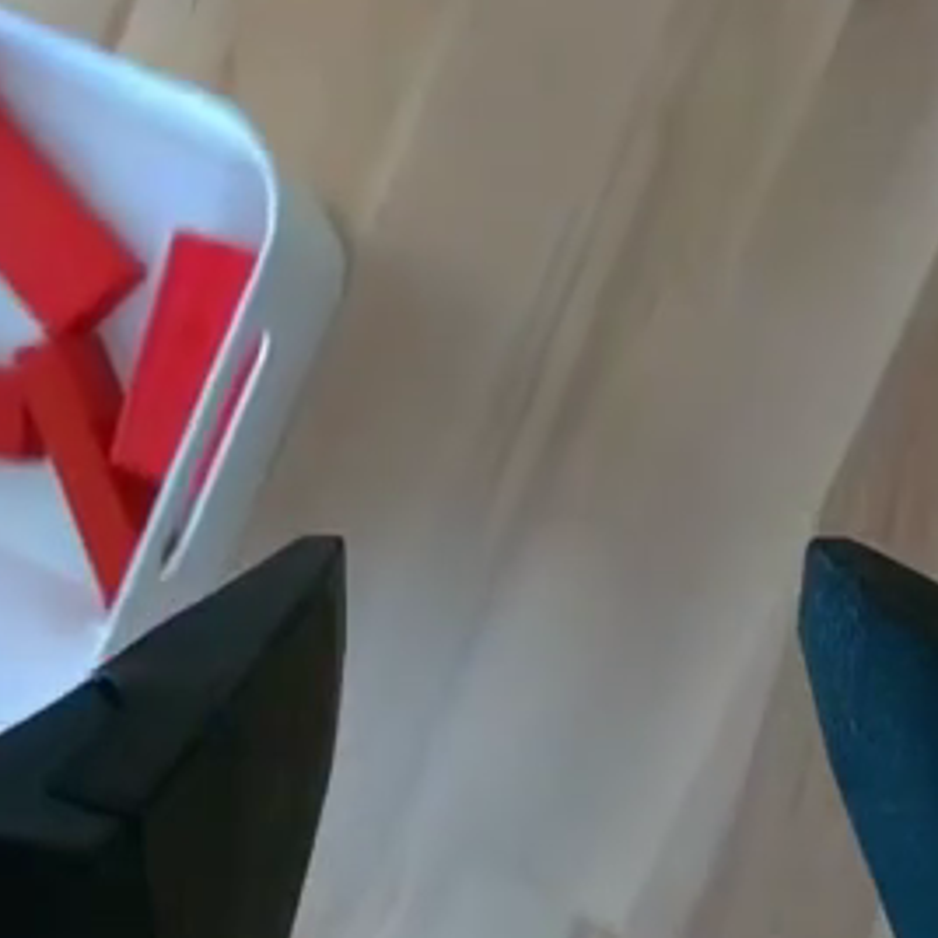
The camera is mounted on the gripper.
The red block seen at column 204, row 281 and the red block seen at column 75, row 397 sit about 4.8cm from each other.
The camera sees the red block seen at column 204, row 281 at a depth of 27.6cm.
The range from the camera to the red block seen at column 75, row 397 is 29.0cm.
